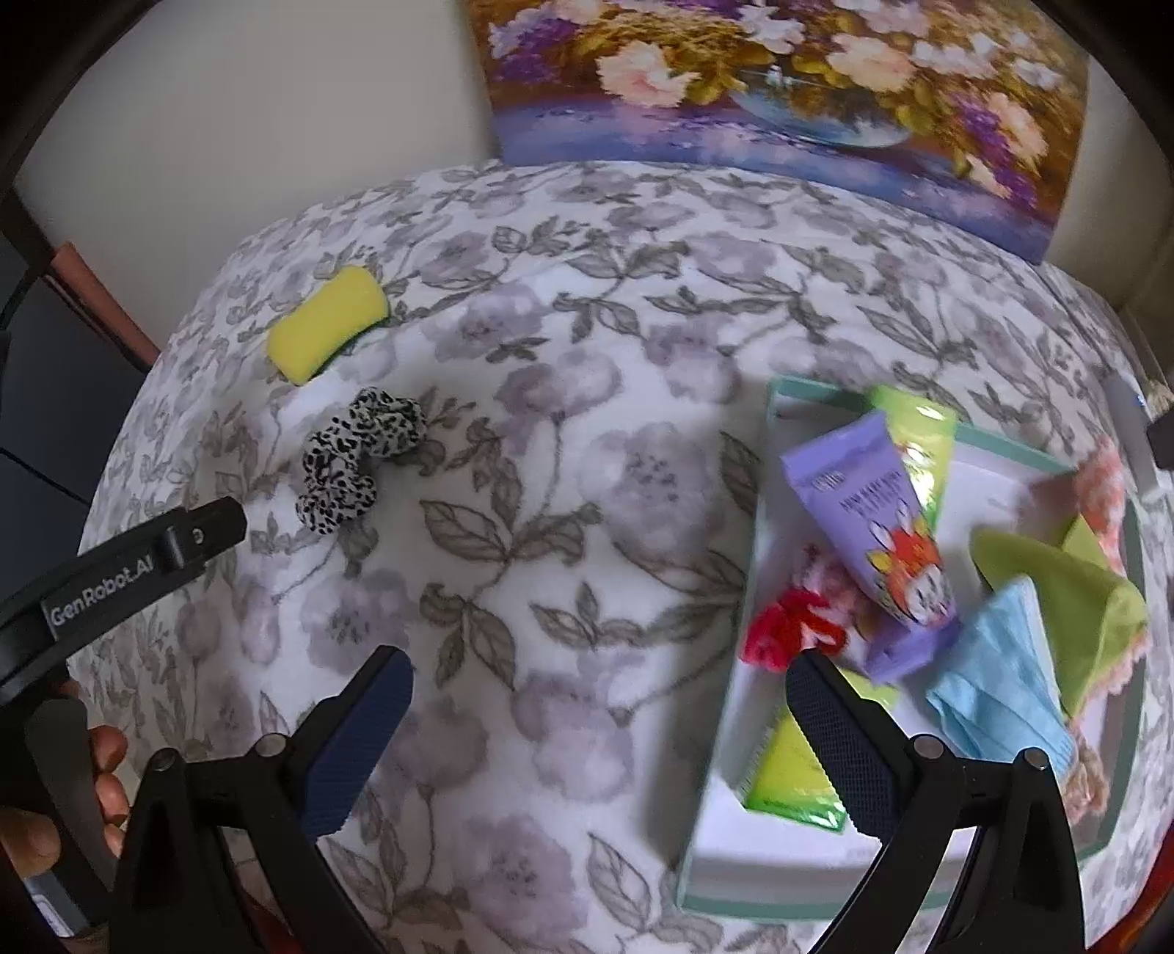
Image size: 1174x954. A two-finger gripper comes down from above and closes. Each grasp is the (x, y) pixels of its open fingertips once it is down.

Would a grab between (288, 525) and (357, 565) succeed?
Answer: No

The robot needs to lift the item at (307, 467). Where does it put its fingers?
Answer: [[299, 463], [412, 462]]

